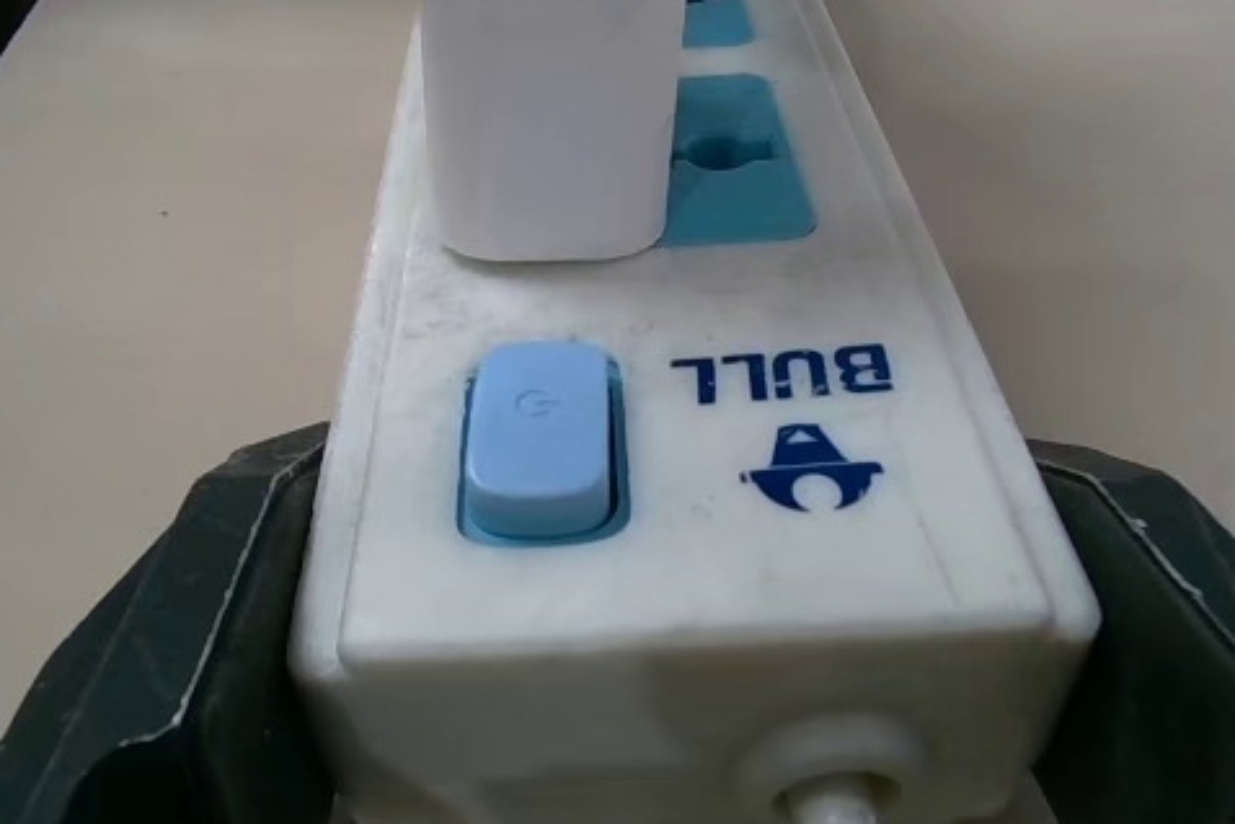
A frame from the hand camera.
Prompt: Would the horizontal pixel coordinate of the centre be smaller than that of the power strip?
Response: yes

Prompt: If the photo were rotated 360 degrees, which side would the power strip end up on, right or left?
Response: right

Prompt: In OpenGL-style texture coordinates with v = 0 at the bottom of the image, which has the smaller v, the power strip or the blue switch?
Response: the power strip

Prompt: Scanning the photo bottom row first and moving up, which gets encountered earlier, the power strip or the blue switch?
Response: the power strip

